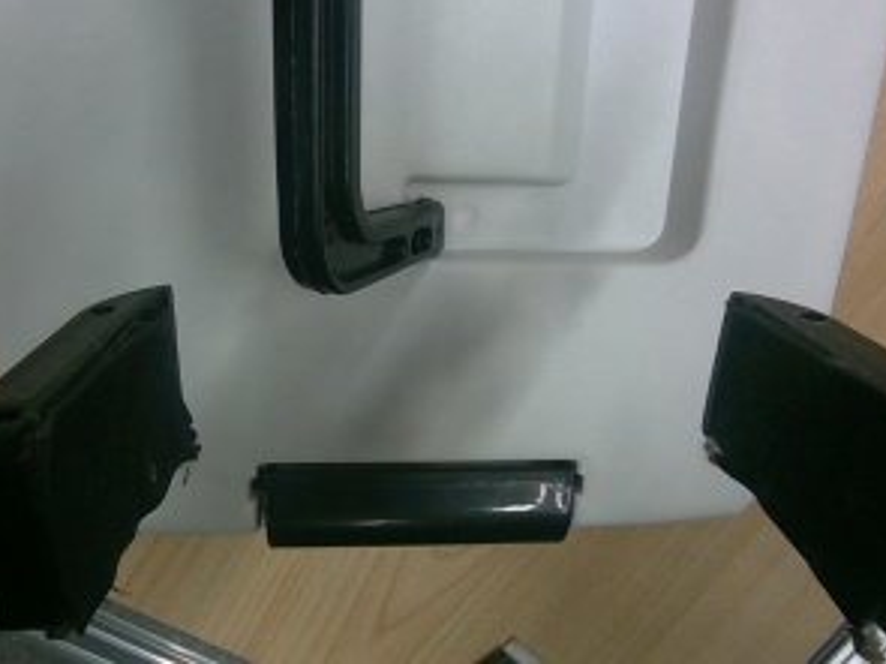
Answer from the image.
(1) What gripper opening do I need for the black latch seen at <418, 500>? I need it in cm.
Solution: 1.8 cm
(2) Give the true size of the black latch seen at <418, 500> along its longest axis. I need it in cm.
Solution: 6.8 cm
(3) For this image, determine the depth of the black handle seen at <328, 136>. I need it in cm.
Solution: 8.4 cm
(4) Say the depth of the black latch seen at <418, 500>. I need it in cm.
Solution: 14.0 cm
